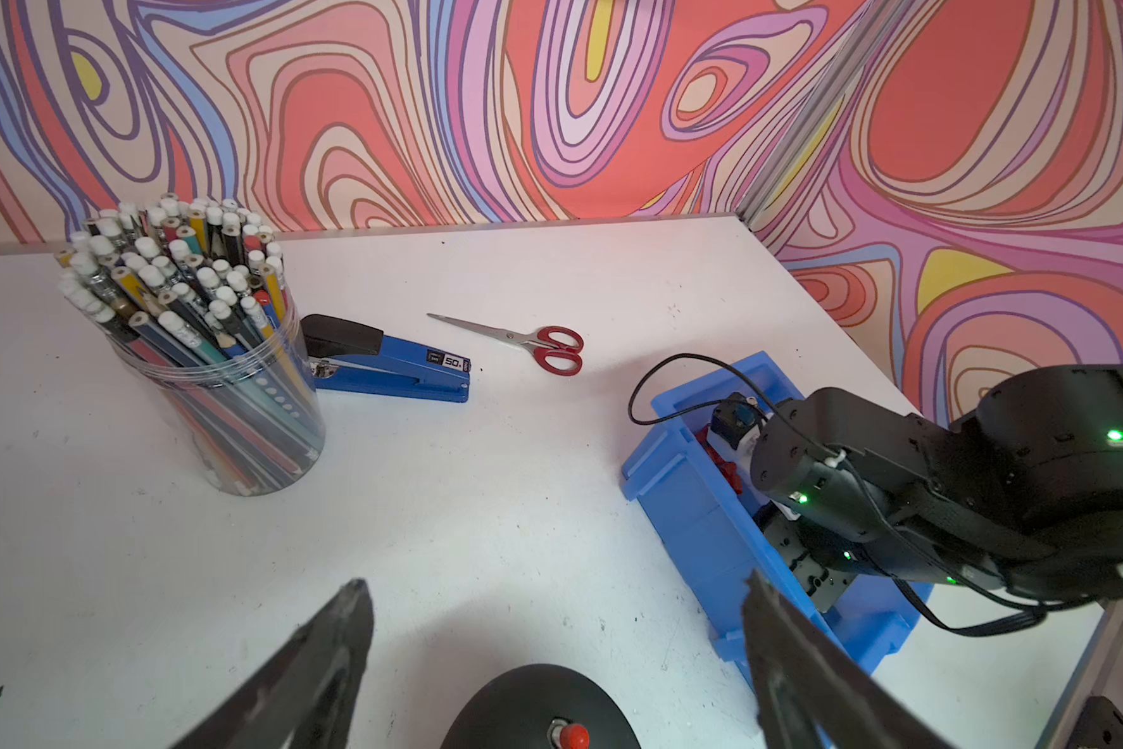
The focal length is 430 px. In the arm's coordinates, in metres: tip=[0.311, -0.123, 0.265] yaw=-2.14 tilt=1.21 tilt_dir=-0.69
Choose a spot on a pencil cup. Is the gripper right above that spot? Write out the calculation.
Pencil cup: pixel (244, 412)
Going straight down, the gripper lands at: (438, 707)
Gap right in the picture ≈ -0.145 m
Gap up in the picture ≈ 0.123 m
Picture right, in the arm's axes = (cos(yaw), sin(yaw)) = (cos(-2.14), sin(-2.14)) = (-0.539, -0.842)
Picture up, in the arm's axes = (-sin(yaw), cos(yaw)) = (0.842, -0.539)
Move = gap right × picture right + gap up × picture up = -0.145 × (-0.539, -0.842) + 0.123 × (0.842, -0.539) = (0.182, 0.056) m
New position = tip + move = (0.311, -0.123) + (0.182, 0.056) = (0.493, -0.067) m
Distance to move = √(0.182² + 0.056²) = 0.190 m
Lined up (within 0.02 m)? 0.190 ≥ 0.02, so no
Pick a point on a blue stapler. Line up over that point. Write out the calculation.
Blue stapler: pixel (362, 359)
Going straight down, the gripper lands at: (438, 707)
Gap right in the picture ≈ -0.105 m
Gap up in the picture ≈ 0.219 m
Picture right, in the arm's axes = (cos(yaw), sin(yaw)) = (cos(-2.14), sin(-2.14)) = (-0.539, -0.842)
Picture up, in the arm's axes = (-sin(yaw), cos(yaw)) = (0.842, -0.539)
Move = gap right × picture right + gap up × picture up = -0.105 × (-0.539, -0.842) + 0.219 × (0.842, -0.539) = (0.241, -0.030) m
New position = tip + move = (0.311, -0.123) + (0.241, -0.030) = (0.552, -0.153) m
Distance to move = √(0.241² + (-0.030)²) = 0.243 m
Lined up before moving (within 0.02 m)? 0.243 ≥ 0.02, so no
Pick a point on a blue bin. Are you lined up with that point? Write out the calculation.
Blue bin: pixel (716, 544)
Going straight down, the gripper lands at: (438, 707)
Gap right in the picture ≈ 0.195 m
Gap up in the picture ≈ 0.095 m
Picture right, in the arm's axes = (cos(yaw), sin(yaw)) = (cos(-2.14), sin(-2.14)) = (-0.539, -0.842)
Picture up, in the arm's axes = (-sin(yaw), cos(yaw)) = (0.842, -0.539)
Move = gap right × picture right + gap up × picture up = 0.195 × (-0.539, -0.842) + 0.095 × (0.842, -0.539) = (-0.025, -0.215) m
New position = tip + move = (0.311, -0.123) + (-0.025, -0.215) = (0.286, -0.338) m
Distance to move = √((-0.025)² + (-0.215)²) = 0.216 m
Lined up (within 0.02 m)? 0.216 ≥ 0.02, so no
